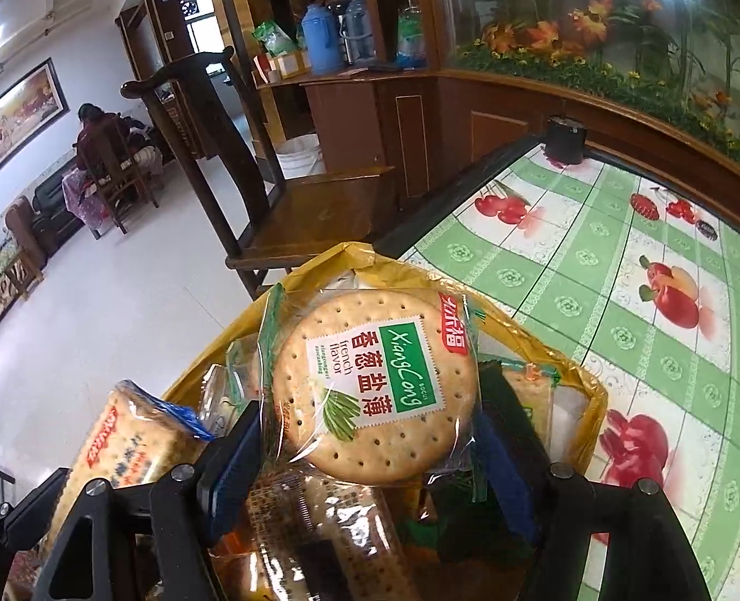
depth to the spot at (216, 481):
2.6 inches
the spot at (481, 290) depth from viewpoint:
9.3 inches
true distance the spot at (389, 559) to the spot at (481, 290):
7.6 inches
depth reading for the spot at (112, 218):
82.9 inches
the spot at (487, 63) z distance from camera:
35.2 inches
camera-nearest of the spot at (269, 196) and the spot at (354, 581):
The spot at (354, 581)
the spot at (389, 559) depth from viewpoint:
3.4 inches
